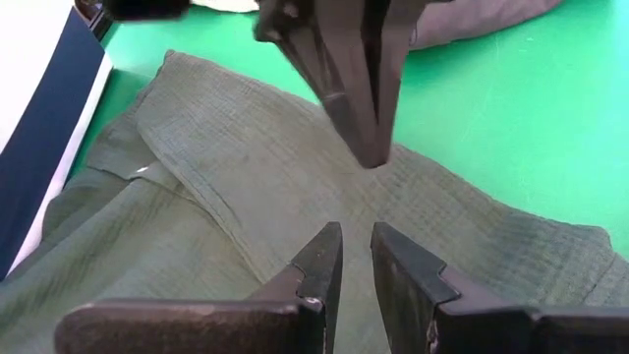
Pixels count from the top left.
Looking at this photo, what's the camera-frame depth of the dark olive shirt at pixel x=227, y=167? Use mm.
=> 294 mm
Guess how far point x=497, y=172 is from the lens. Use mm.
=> 239 mm
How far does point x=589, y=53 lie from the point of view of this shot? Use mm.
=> 263 mm
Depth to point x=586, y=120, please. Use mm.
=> 239 mm
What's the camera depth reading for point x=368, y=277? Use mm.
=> 215 mm
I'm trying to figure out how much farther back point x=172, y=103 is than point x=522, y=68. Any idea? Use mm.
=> 79 mm
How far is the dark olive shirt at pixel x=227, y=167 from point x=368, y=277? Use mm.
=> 161 mm
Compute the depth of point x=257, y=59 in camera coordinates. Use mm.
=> 375 mm
